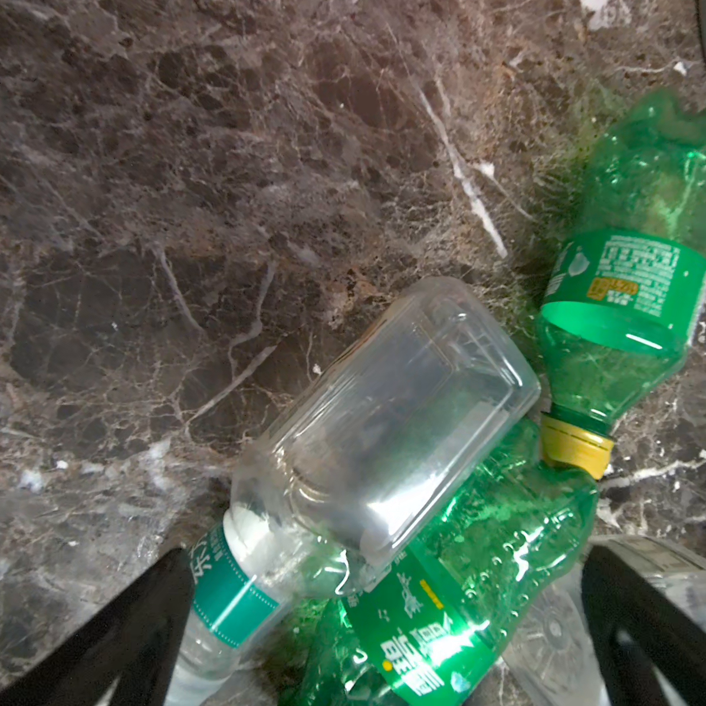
If y increases upward from the bottom of the image, is the y of the green bottle seen at (629,281) minus the y of the yellow cap seen at (570,446) negative or positive?
(A) positive
(B) negative
A
Suppose the picture is rotated 180 degrees. Which side of the gripper would the green bottle seen at (629,281) then be on, right or left?
(A) left
(B) right
A
Starting a slow upward pan at the bottom of the picture, which would a viewer see before the other: the green bottle seen at (629,281) or the yellow cap seen at (570,446)?
(A) the green bottle
(B) the yellow cap
B
Splitting the image down the middle, would the left piece hold more or less of the yellow cap seen at (570,446) than the right piece?
(A) less
(B) more
A
